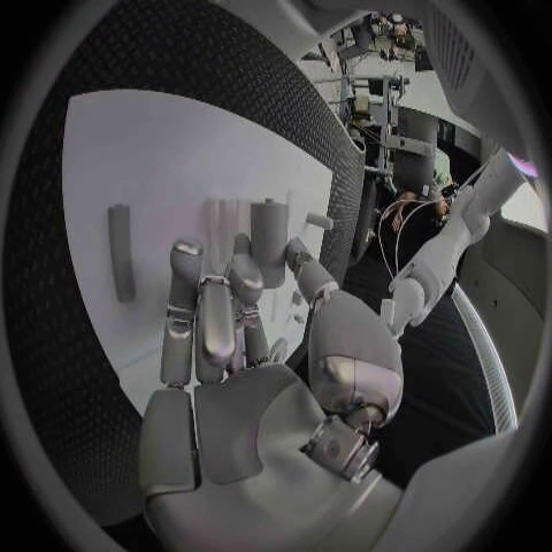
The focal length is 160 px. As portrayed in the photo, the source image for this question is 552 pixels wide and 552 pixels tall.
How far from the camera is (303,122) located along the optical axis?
183 mm

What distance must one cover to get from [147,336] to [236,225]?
0.120m

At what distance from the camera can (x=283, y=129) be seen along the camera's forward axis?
0.162 m

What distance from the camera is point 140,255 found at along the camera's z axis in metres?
0.090

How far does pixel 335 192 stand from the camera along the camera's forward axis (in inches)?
13.45

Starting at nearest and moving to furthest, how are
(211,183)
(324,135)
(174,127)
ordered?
(174,127)
(211,183)
(324,135)

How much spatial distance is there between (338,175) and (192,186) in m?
0.350

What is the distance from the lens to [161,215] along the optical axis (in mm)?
95

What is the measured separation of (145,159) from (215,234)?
0.079 m

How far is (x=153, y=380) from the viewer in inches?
4.58

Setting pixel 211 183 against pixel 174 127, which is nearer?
pixel 174 127

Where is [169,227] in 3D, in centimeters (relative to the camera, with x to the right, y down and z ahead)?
(-7.9, -3.0, 10.2)

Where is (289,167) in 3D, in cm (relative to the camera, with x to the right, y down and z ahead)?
(2.4, -11.4, 18.5)

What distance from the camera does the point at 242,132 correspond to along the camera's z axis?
123mm

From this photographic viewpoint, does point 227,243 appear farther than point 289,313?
No

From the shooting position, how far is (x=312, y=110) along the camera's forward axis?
190mm

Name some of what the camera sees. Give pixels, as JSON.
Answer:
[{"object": "flat grey bar", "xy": [120, 252]}, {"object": "board", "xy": [128, 173]}]
